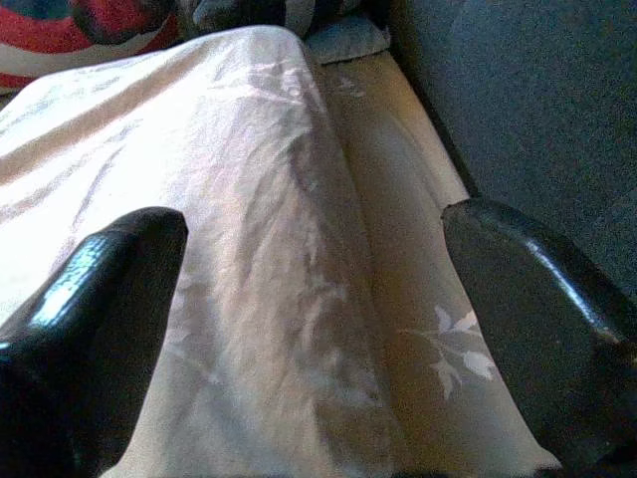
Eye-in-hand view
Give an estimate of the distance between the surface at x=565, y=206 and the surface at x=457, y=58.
About 0.221m, straight-line.
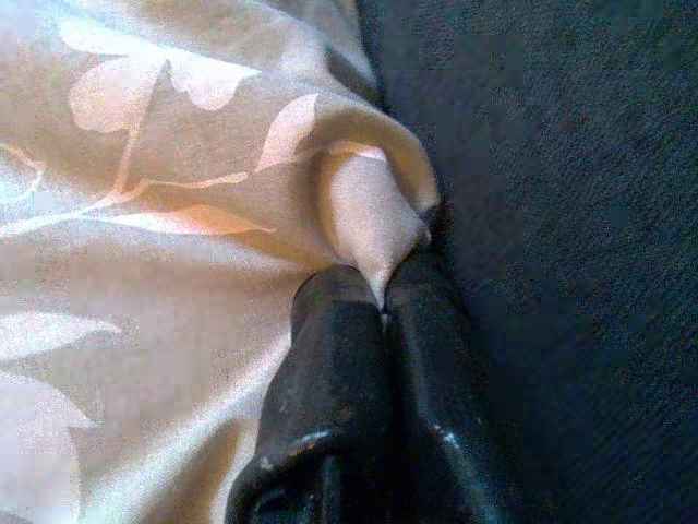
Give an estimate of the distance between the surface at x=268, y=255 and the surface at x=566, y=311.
About 0.058m, straight-line.
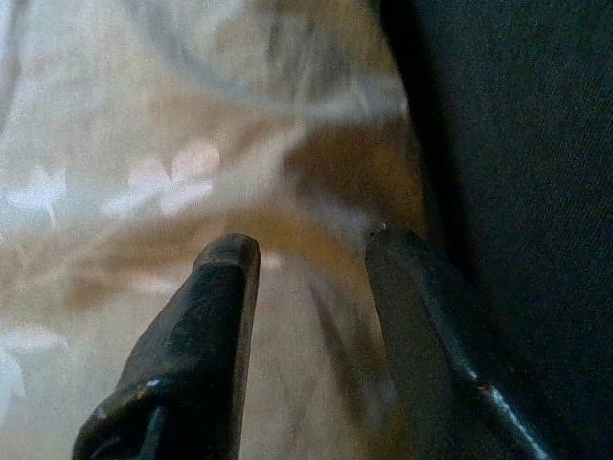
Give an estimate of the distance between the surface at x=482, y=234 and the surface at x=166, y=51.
About 0.169m, straight-line.
